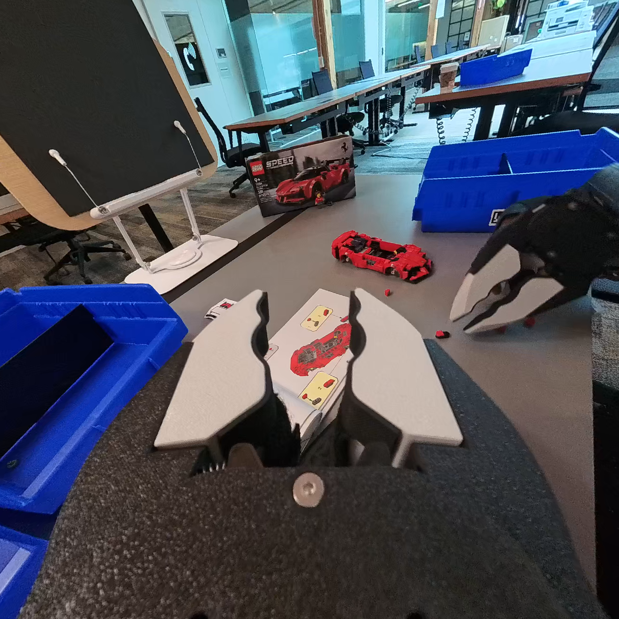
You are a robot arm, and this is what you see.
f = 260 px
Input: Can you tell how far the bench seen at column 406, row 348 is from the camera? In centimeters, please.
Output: 8.8 centimeters, roughly.
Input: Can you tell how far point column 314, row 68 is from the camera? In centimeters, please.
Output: 476.1 centimeters, roughly.
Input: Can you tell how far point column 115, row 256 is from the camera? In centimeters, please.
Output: 253.1 centimeters, roughly.
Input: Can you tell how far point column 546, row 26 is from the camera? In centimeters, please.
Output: 373.7 centimeters, roughly.
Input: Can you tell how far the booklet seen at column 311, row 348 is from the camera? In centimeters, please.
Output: 33.5 centimeters, roughly.
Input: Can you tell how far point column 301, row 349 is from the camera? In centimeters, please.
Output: 33.7 centimeters, roughly.
